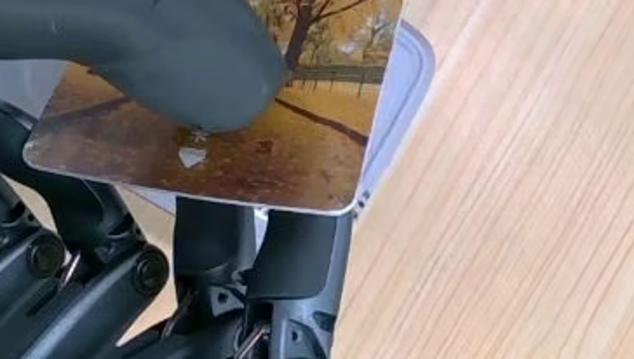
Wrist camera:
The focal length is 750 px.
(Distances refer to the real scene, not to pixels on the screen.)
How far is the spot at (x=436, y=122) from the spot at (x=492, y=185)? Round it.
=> 0.03 metres
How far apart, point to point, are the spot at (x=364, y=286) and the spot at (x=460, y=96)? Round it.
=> 0.08 metres
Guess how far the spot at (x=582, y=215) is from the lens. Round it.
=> 0.30 metres
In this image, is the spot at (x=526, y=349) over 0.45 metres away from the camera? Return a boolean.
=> False
